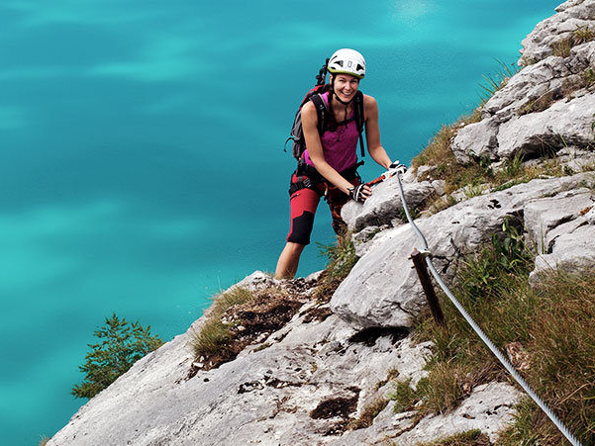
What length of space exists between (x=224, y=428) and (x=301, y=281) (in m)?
2.90

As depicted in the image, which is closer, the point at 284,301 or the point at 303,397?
the point at 303,397

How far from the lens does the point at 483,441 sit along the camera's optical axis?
336cm

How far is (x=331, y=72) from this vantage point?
7.20 m

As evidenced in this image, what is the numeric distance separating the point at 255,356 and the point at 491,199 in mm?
2413

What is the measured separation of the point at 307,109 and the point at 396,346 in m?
3.11

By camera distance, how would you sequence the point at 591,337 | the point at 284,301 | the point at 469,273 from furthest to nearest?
the point at 284,301
the point at 469,273
the point at 591,337

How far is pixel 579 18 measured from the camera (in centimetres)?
871

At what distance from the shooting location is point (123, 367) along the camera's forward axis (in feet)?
44.2

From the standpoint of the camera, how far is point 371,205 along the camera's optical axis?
6779mm

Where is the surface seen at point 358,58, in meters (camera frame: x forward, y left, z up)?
(7.12, -0.65, 1.73)

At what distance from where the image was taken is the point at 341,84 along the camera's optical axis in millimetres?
7127

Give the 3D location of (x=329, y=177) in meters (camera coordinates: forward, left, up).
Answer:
(7.25, -0.34, 0.49)

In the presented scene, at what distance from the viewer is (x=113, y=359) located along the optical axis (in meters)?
13.7

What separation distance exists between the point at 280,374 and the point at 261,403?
1.18ft

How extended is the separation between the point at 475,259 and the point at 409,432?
1.42 m

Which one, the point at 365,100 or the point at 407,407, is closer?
the point at 407,407

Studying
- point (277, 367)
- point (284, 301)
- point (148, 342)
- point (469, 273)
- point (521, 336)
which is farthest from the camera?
point (148, 342)

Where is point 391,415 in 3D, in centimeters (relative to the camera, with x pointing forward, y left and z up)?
(418, -58, -119)

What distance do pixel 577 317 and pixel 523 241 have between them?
1432 millimetres

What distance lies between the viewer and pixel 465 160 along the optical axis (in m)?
7.11

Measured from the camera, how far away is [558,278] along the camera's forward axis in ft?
12.3

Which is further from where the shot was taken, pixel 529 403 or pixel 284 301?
pixel 284 301
